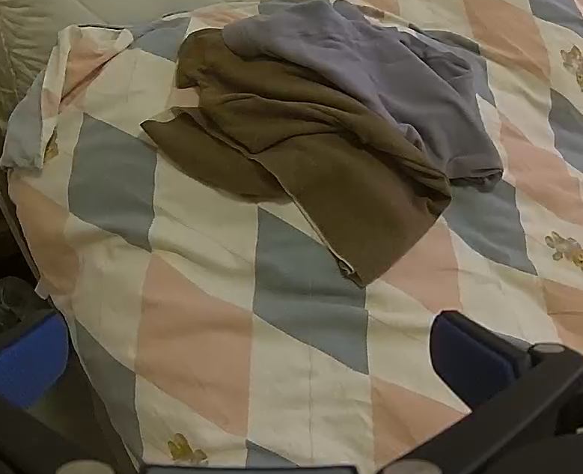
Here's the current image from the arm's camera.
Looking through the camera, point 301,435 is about 52cm away.
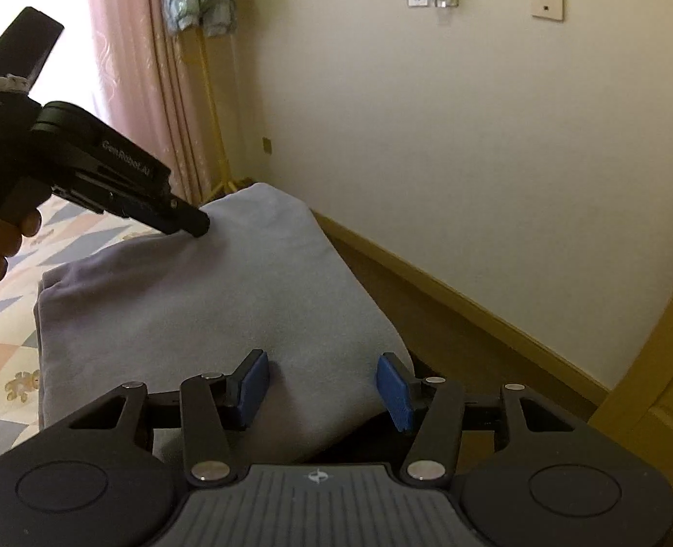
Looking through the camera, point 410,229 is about 127cm away.
